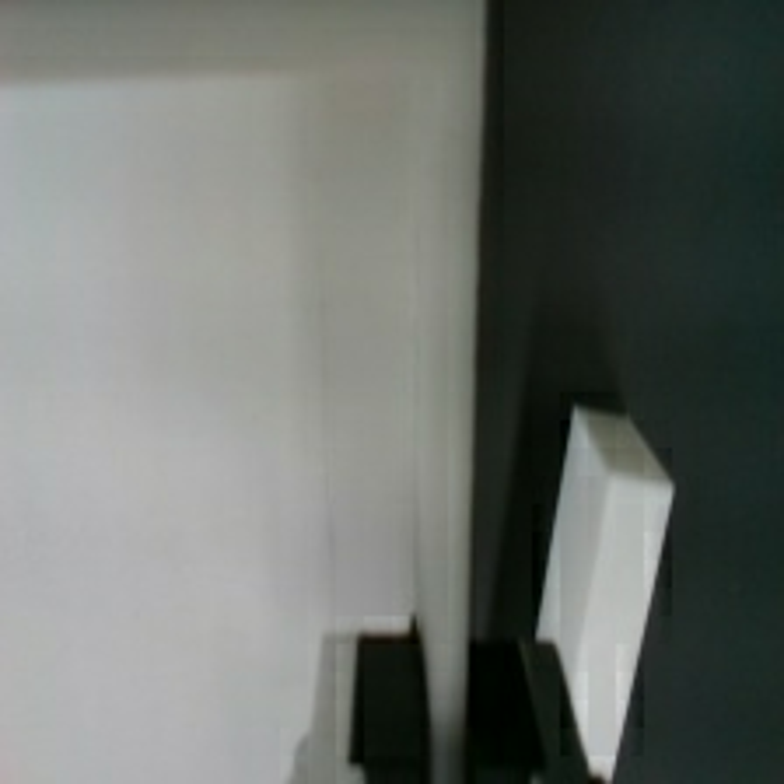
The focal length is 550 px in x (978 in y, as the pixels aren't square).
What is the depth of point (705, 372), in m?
0.20
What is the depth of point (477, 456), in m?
0.19
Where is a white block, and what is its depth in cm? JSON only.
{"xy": [617, 495], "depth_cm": 16.8}
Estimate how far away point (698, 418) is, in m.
0.20
